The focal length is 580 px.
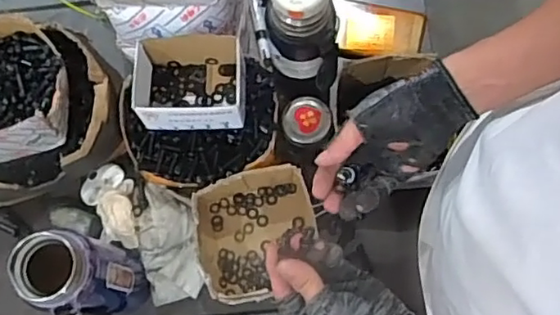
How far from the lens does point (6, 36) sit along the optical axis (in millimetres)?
707

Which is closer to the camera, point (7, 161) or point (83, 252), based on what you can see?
point (83, 252)

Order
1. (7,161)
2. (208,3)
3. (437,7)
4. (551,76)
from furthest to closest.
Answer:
1. (437,7)
2. (7,161)
3. (208,3)
4. (551,76)

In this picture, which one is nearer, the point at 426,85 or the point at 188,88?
the point at 426,85

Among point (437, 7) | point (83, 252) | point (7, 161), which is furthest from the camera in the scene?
point (437, 7)

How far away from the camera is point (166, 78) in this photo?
2.287 feet

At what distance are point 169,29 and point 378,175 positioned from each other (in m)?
0.286

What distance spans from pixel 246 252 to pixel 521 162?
1.317 ft

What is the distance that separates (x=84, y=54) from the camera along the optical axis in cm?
73.1

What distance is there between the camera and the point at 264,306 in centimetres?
70.5

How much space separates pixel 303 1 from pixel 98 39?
36.5 cm

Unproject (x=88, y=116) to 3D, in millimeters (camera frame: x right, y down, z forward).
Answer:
(-238, -50, 728)

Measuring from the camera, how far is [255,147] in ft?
2.284

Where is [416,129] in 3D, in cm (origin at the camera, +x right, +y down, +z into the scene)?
(12.0, -2.4, 51.4)

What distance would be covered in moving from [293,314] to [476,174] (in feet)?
0.657

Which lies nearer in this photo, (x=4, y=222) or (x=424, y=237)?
(x=424, y=237)

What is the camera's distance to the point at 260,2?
2.678 feet

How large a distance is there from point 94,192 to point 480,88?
0.481m

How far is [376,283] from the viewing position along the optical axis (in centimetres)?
52.2

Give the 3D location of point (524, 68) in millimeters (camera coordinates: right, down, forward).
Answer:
(202, -73, 482)

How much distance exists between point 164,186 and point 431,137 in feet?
1.166

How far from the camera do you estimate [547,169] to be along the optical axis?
0.374 meters

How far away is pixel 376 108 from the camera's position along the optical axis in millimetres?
512
